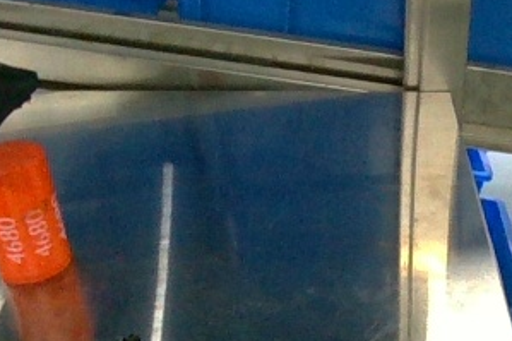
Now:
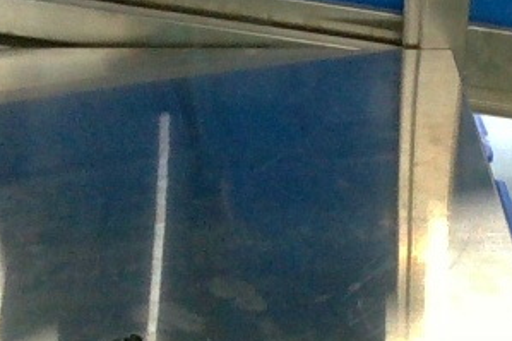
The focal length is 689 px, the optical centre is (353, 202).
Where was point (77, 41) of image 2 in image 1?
[88, 83]
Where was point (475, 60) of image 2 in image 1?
[473, 98]
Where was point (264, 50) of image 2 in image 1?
[269, 92]
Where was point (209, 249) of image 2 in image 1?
[221, 311]
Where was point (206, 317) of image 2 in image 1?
out of view
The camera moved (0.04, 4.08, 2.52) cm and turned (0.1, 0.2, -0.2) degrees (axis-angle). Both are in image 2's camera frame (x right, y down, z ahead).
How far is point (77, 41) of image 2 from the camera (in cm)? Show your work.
Match in image 1: (88, 83)
Lens distortion: small
Without the rotation = (88, 83) rotated by (-0.1, -0.2, 0.2) degrees = (86, 83)
Disparity in y = 83 − 41 = 42 px
Pixels from centre = 83 − 202 = -119 px
Depth = (focal length × move down − pixels from centre × move ahead) / disparity = (689 × 4.08 − (-119) × 2.52) / 42 = (2811.12 − (-299.88)) / 42 = 3111 / 42 = 74.1 cm
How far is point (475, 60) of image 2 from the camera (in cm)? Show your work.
Match in image 1: (473, 98)
Lens distortion: small
Without the rotation = (473, 98) rotated by (-0.1, -0.2, 0.2) degrees = (471, 100)
Disparity in y = 100 − 60 = 40 px
Pixels from centre = 100 − 202 = -102 px
Depth = (focal length × move down − pixels from centre × move ahead) / disparity = (689 × 4.08 − (-102) × 2.52) / 40 = (2811.12 − (-257.04)) / 40 = 3068.16 / 40 = 76.7 cm
